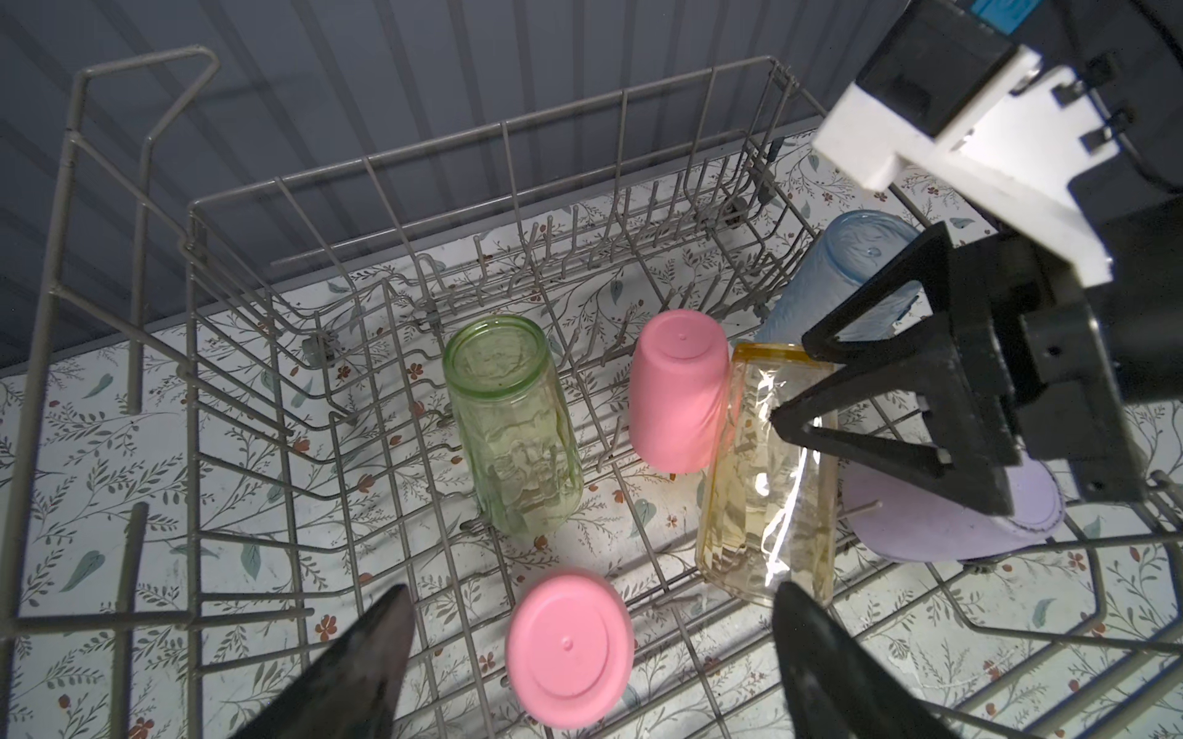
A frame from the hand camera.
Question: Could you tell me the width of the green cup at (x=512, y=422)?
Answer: 6.4 centimetres

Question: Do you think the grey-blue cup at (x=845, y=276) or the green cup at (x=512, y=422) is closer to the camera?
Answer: The green cup

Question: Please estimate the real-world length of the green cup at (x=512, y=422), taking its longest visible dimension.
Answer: 15.5 centimetres

